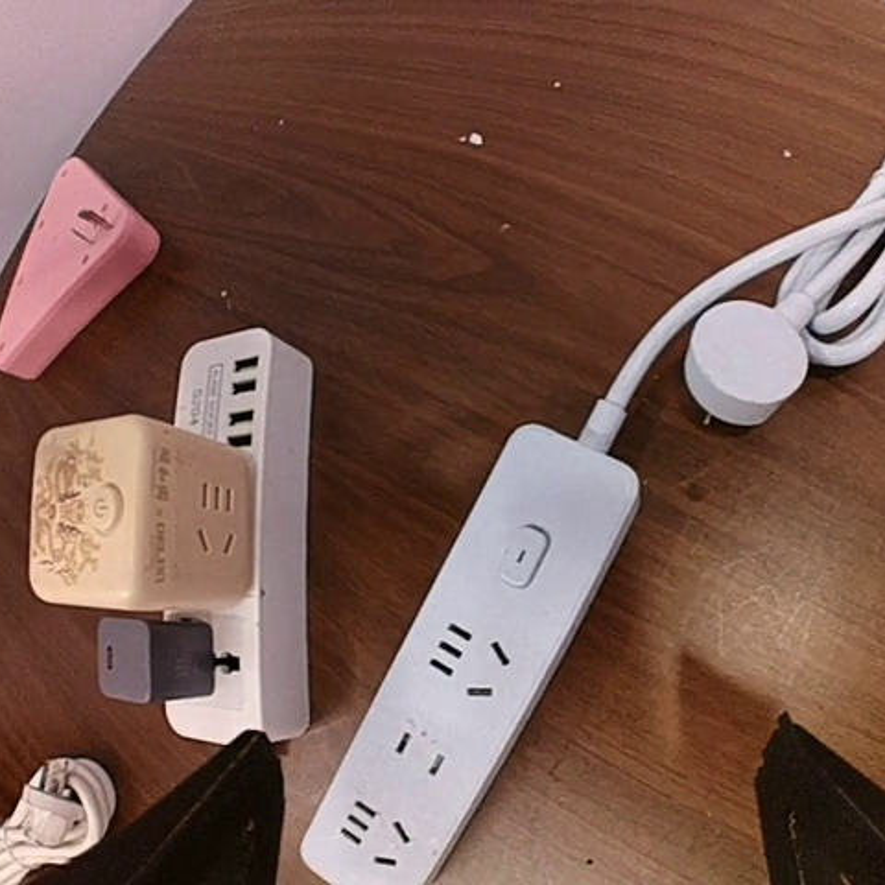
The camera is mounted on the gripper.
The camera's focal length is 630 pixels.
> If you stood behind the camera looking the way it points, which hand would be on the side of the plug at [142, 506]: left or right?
left
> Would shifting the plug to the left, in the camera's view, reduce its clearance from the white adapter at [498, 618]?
no
